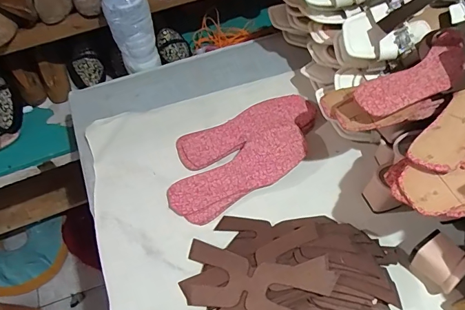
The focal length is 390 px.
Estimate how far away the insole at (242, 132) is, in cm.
68.7
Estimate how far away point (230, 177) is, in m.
0.622
